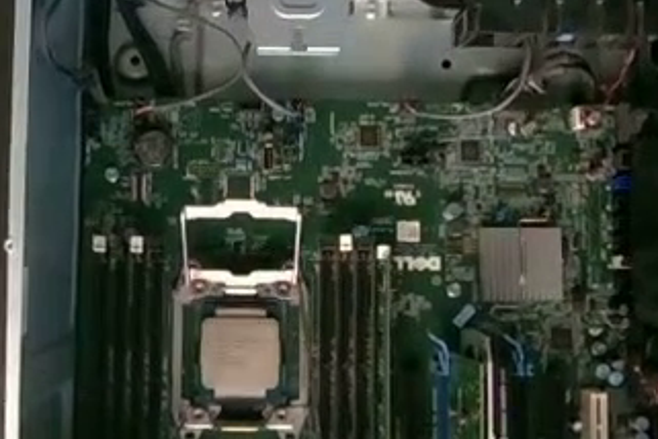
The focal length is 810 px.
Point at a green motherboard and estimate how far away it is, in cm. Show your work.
Location: (433, 318)
Opposite edges: (78, 350), (621, 365)
Size in the image = √((621 - 78)² + (365 - 350)²) = 543 px
True size ≈ 30.5 cm
Depth = focal length · true size / size in the image = 810 · 30.5 / 543 = 45.5 cm
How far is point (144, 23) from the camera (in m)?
0.493
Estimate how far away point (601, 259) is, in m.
0.465
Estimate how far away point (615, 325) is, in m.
0.459
